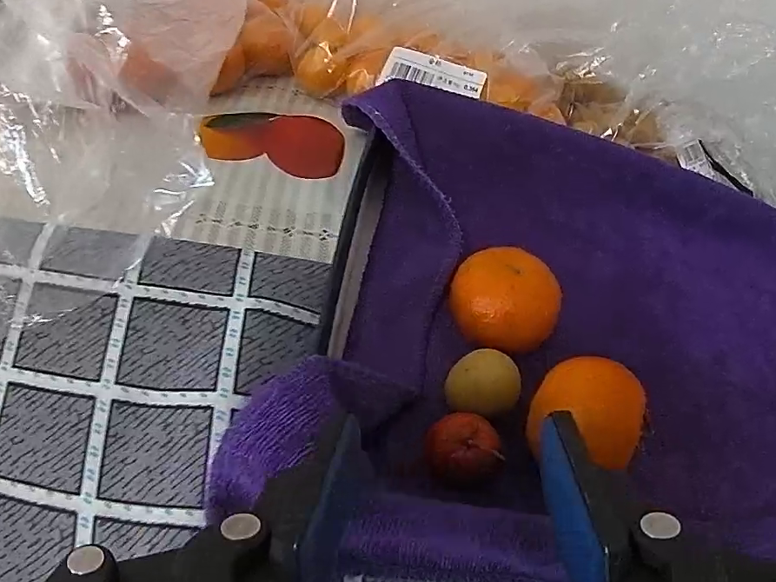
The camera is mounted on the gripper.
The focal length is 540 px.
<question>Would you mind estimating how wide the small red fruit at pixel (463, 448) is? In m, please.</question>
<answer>around 0.023 m</answer>
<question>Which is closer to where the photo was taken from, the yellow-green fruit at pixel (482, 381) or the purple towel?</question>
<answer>the yellow-green fruit</answer>
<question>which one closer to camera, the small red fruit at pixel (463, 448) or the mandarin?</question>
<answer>the small red fruit</answer>
